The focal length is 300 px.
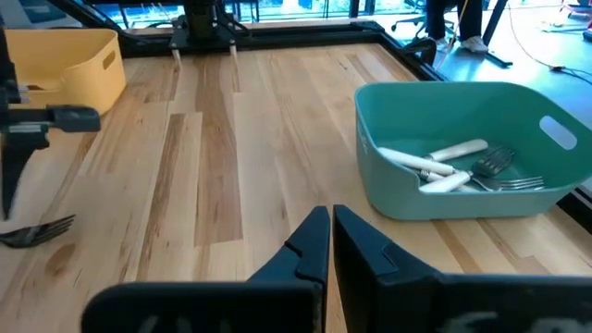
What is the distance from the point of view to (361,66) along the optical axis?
0.556 m

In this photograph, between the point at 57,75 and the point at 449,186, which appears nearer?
the point at 449,186

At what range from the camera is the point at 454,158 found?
353 millimetres

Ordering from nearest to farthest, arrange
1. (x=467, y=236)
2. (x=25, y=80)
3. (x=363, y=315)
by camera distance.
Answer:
(x=363, y=315) < (x=467, y=236) < (x=25, y=80)

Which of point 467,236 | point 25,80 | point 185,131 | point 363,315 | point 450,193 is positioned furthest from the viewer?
point 25,80

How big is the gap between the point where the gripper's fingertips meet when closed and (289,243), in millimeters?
38

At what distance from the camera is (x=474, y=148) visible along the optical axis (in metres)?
0.356

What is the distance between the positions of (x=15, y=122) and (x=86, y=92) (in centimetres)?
16.4

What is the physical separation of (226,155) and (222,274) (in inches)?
6.03

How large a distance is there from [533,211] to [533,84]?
2887 millimetres

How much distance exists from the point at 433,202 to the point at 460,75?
2792mm

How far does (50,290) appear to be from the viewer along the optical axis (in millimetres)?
232

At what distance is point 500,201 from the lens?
26.0 cm

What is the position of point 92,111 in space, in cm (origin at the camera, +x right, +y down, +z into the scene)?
(-18.6, -5.0, 26.5)

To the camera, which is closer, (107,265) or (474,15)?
(107,265)

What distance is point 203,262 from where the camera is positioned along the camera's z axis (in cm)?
25.4

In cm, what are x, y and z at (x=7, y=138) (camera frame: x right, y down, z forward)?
(-22.9, -2.3, 23.2)

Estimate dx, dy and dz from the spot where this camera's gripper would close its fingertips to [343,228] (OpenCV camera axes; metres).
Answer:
(0.001, -0.002, -0.025)

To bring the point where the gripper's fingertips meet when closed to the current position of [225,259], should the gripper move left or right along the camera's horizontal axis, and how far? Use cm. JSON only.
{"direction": "left", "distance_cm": 7.5}

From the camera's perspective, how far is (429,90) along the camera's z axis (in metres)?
0.337

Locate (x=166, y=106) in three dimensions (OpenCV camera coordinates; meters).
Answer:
(-0.198, -0.089, 0.439)

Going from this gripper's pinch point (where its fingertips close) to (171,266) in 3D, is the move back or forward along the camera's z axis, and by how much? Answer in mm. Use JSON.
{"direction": "forward", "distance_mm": 141}

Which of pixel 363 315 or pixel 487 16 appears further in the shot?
pixel 487 16

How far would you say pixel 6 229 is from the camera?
27.3cm

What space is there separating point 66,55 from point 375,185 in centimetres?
50.8

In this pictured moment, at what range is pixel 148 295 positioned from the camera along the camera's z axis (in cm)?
3.4

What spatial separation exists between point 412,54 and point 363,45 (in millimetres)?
113
